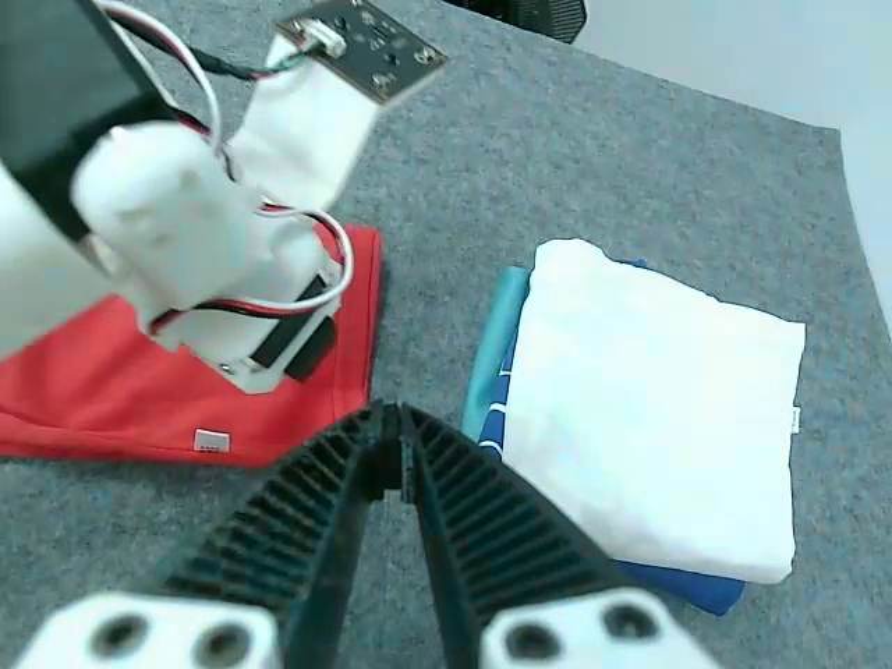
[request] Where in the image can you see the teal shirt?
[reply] (489, 356)
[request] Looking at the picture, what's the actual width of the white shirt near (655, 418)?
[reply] 14.7 centimeters
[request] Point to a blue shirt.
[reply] (685, 584)
